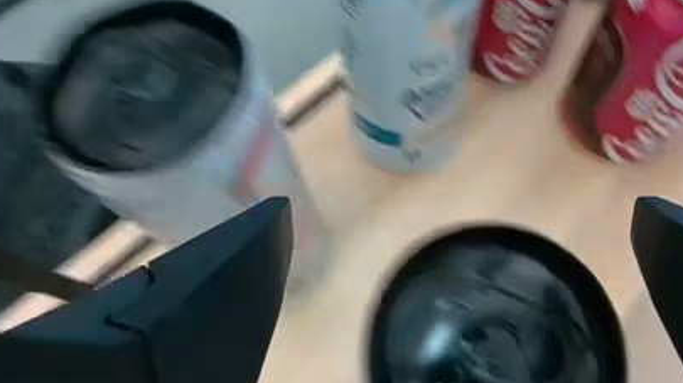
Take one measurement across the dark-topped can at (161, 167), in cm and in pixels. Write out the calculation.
Actual span ≈ 5.2 cm
Endpoints: (95, 194), (278, 121)
Span in pixels = √((278 - 95)² + (194 - 121)²) = 197 px
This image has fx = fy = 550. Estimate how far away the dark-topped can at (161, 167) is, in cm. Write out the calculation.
Distance from the camera = focal length × actual span / span in pixels = 550 × 5.2 / 197 = 14.5 cm
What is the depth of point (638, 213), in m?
0.106
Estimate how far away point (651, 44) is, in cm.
22.6
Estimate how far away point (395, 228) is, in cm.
27.8
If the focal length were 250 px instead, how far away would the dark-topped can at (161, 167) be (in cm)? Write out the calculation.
Distance from the camera = focal length × actual span / span in pixels = 250 × 5.2 / 197 = 6.6 cm
